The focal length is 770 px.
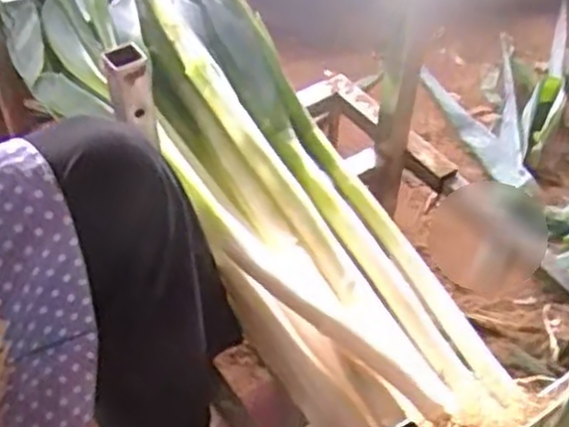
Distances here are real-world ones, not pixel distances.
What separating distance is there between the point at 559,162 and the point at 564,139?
0.051m

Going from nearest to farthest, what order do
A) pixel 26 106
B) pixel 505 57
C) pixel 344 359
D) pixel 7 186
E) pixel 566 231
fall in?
pixel 7 186 → pixel 344 359 → pixel 26 106 → pixel 566 231 → pixel 505 57

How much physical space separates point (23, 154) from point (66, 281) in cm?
8.2

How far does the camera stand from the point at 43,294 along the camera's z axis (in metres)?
0.455

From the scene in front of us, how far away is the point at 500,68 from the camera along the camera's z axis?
1.194m

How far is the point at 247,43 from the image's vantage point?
82.8cm

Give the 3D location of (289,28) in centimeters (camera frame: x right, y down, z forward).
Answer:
(0.9, -31.5, 129.9)

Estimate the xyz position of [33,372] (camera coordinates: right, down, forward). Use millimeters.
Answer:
(-154, 98, 465)

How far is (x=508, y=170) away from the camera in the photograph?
1.045 m

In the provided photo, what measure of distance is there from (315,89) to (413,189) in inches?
8.44

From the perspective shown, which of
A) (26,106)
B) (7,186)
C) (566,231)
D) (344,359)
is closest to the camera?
(7,186)

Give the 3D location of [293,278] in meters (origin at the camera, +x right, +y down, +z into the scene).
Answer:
(0.007, 0.050, 0.596)

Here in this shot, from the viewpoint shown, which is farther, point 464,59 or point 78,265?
point 464,59

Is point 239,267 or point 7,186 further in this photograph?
point 239,267

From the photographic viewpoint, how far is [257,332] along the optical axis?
0.624m

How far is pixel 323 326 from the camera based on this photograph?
1.839 ft

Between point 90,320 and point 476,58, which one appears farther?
point 476,58

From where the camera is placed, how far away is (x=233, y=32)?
84.7 cm

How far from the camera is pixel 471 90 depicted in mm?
1181

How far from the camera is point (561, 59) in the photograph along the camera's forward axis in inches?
48.13

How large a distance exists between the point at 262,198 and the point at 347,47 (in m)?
0.639

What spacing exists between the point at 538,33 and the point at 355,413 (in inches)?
35.62

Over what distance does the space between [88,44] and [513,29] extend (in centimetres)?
82.7
